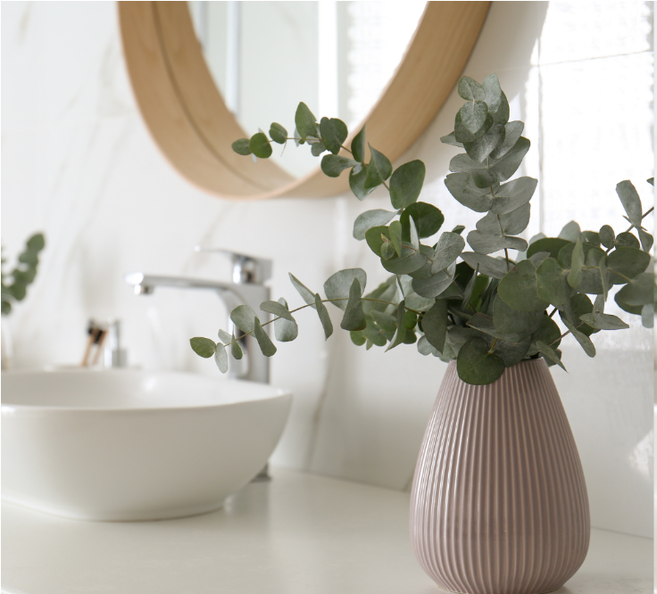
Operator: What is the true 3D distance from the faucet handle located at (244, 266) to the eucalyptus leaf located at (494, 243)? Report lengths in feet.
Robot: 1.8 ft
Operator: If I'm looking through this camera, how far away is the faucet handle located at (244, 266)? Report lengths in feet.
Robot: 4.4 ft
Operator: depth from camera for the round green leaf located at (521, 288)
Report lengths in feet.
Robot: 2.6 ft
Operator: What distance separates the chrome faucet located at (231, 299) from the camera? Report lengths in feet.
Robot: 4.4 ft
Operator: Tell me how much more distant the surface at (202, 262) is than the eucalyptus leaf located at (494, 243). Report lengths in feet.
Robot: 2.3 ft
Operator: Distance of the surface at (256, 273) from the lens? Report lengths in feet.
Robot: 4.4 ft
